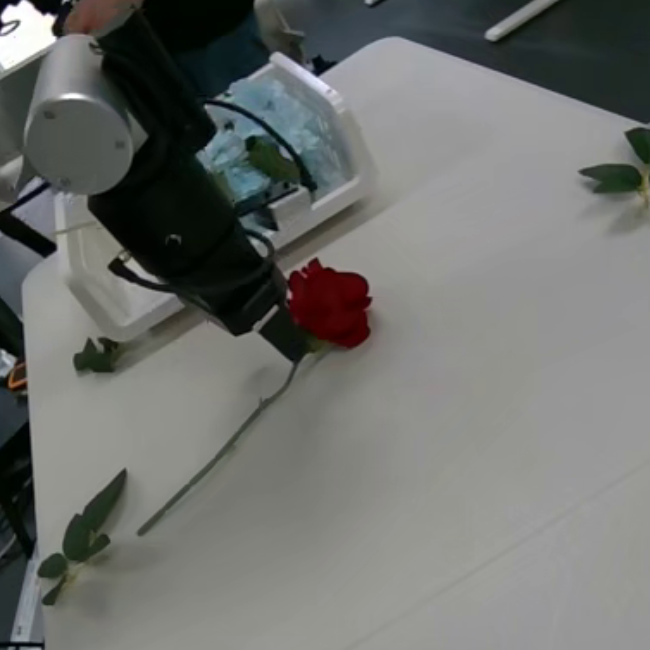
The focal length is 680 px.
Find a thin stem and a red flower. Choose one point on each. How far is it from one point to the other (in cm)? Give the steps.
Thin stem: pixel (264, 404), depth ~ 64.7 cm
Red flower: pixel (325, 304), depth ~ 62.3 cm
Gap in the image plane ~ 10.8 cm
Depth gap = 64.7 - 62.3 = 2.4 cm
Distance = sqrt(gap in the image plane**2 + depth gap**2) = sqrt(10.8**2 + 2.4**2) = 11.1 cm
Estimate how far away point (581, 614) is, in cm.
39.9
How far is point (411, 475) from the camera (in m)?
0.519
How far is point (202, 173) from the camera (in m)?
0.497
